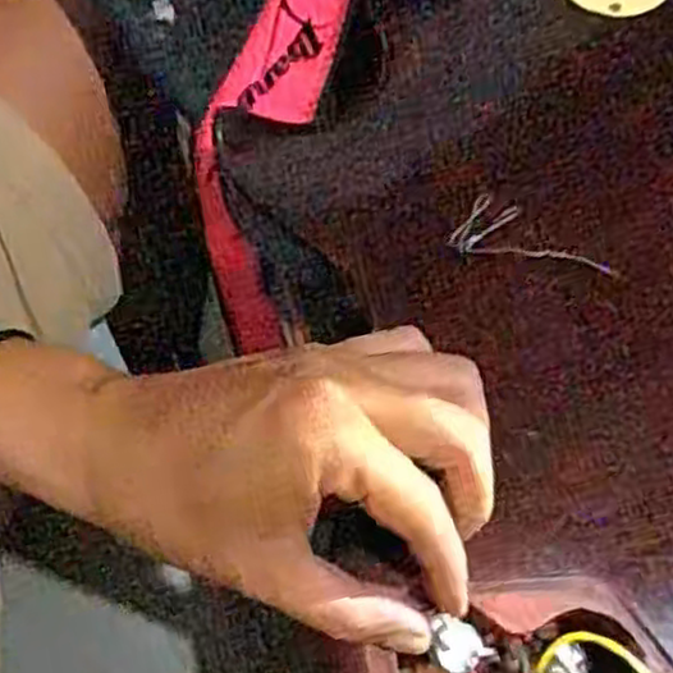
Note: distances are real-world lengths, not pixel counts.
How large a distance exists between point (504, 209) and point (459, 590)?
292mm

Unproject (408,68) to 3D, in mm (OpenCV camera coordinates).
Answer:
(39, -146, 521)

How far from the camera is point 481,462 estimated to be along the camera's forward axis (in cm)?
29.2

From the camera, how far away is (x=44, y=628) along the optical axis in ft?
1.612

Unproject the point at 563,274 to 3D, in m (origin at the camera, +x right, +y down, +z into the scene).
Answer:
(0.133, -0.036, 0.553)

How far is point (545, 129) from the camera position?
0.536m

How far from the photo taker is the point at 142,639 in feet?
1.641

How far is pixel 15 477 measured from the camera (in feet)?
0.934

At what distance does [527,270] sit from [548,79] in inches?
4.17

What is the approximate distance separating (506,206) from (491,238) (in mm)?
22

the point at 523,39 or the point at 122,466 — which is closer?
the point at 122,466

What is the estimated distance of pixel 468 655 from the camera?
0.995 feet

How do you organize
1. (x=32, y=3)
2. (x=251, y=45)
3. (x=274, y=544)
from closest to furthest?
(x=274, y=544), (x=251, y=45), (x=32, y=3)

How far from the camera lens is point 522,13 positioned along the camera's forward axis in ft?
1.717

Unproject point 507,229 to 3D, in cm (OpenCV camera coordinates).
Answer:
(9.8, -6.1, 54.4)

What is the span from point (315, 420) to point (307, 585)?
0.060 metres

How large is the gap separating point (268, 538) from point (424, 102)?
317 millimetres

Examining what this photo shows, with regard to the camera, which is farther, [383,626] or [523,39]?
[523,39]

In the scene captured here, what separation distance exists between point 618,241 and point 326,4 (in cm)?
22.7

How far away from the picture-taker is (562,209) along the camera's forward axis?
54.9cm

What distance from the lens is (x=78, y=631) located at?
496mm

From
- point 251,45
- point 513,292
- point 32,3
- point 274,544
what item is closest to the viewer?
point 274,544

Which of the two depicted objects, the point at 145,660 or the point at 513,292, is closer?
the point at 145,660
